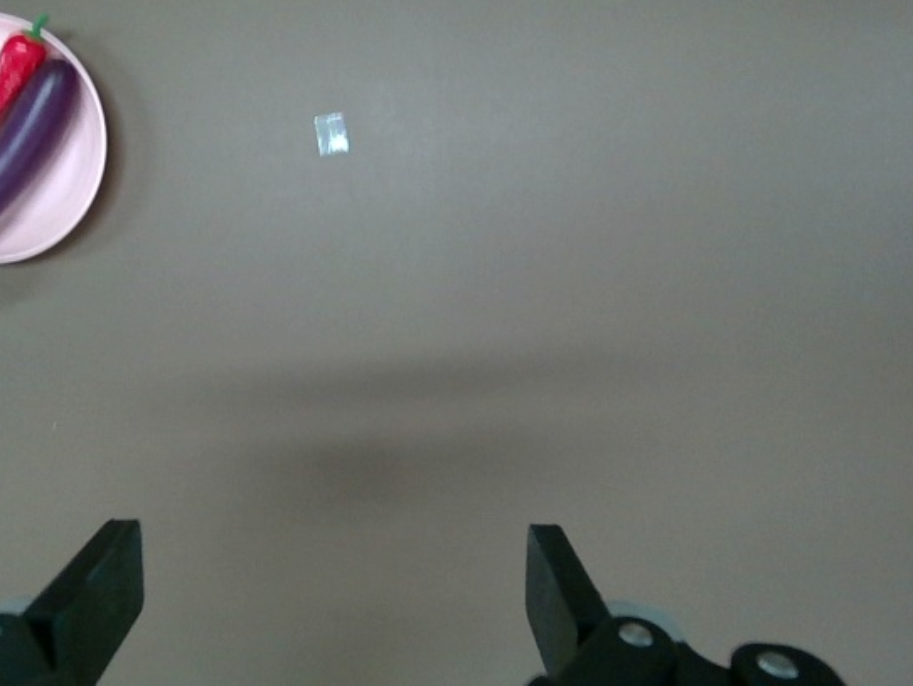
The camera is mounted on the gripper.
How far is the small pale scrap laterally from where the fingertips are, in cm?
left: 3.0 cm
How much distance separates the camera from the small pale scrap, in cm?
54.0 cm
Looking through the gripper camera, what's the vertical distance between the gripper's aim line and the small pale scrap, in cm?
up: 16.1 cm
